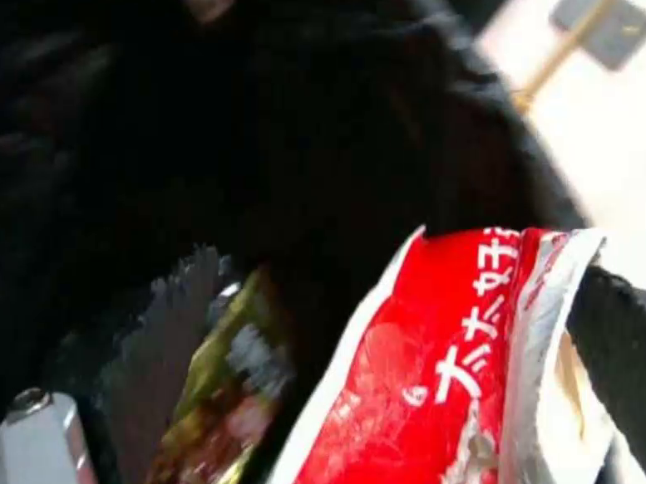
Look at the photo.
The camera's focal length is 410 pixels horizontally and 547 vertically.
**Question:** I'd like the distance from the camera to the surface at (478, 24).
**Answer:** About 93.2 centimetres

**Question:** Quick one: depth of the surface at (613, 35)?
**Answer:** About 76.2 centimetres

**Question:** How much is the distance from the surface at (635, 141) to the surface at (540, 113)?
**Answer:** About 18.1 centimetres

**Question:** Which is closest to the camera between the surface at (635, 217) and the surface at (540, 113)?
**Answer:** The surface at (635, 217)

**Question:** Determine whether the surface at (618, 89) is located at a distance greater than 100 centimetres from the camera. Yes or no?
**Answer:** No

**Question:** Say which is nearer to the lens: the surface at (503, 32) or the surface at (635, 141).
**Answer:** The surface at (635, 141)

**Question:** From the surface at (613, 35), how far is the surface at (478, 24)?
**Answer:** About 27.8 centimetres

